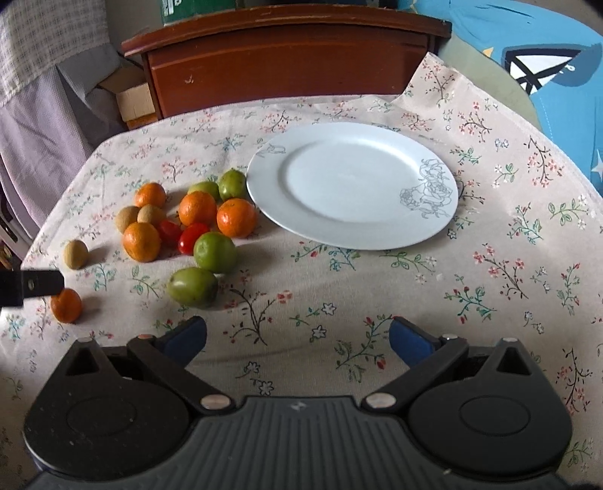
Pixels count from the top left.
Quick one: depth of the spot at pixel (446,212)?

21.5cm

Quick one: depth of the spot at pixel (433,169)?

25.9cm

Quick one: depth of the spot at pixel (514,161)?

22.4cm

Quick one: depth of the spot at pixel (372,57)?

33.5cm

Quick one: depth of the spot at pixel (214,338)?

16.8cm

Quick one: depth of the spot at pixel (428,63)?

29.5cm

